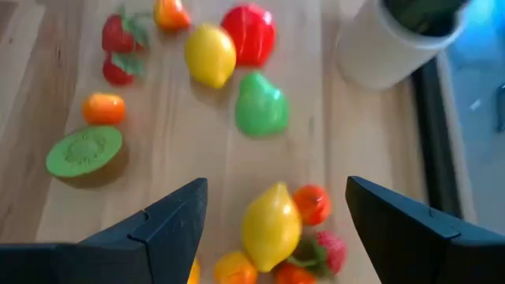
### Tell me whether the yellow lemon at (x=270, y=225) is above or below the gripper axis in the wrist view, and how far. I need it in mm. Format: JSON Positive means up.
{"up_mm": -60}

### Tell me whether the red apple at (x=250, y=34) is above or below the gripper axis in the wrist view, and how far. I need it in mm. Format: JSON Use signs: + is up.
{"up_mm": 66}

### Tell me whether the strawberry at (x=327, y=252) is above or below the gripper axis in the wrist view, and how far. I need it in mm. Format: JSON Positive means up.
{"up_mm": -83}

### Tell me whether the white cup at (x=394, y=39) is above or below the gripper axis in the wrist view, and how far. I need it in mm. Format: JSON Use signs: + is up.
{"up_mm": 61}

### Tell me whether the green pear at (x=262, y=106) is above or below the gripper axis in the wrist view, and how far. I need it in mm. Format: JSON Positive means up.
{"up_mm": 7}

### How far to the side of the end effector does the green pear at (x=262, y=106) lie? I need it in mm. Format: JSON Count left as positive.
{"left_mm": 7}

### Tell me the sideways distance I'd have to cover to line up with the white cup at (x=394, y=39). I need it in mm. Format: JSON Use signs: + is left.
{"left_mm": -93}

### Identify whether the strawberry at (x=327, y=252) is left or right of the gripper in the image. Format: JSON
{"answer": "right"}

